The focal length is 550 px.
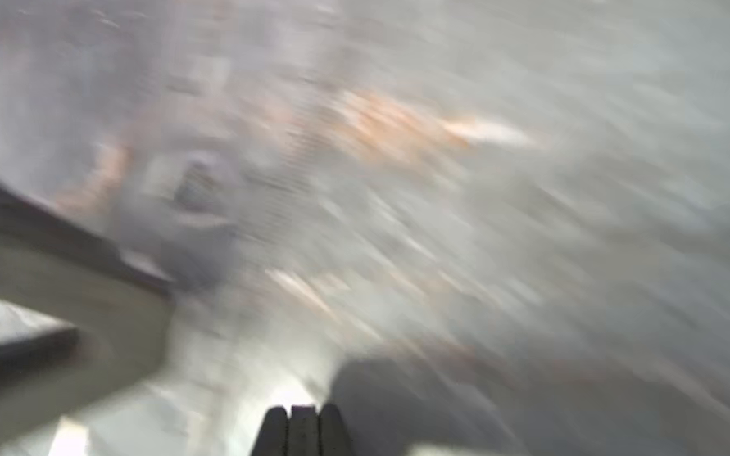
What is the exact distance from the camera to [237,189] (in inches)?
4.46

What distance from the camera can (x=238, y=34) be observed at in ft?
0.369

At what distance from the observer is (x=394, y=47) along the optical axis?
0.316ft

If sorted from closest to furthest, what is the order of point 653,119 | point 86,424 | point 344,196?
point 653,119 < point 344,196 < point 86,424

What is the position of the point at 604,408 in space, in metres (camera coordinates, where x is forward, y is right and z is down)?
(0.086, 0.032, 0.022)

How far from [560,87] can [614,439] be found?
46mm

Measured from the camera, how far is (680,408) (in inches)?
3.21

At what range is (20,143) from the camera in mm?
150

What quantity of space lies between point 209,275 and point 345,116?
0.044 metres

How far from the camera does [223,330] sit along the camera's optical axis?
11.6 cm

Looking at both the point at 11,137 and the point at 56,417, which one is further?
the point at 11,137

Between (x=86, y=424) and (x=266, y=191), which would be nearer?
(x=266, y=191)

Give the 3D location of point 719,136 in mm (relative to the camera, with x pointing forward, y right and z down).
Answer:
(77, 45, -12)

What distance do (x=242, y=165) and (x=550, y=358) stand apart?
64 mm

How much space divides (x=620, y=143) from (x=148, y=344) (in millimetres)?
82

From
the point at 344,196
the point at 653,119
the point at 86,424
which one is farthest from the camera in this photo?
the point at 86,424

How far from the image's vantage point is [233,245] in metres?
0.114

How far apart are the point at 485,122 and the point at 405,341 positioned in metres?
0.036

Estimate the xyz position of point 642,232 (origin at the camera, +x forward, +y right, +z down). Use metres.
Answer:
(0.082, 0.037, 0.000)

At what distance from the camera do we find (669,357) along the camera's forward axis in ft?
0.268

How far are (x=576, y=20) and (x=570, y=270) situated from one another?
3.4 cm

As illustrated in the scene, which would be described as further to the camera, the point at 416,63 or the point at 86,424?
the point at 86,424

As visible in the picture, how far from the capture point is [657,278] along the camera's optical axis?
0.268 ft
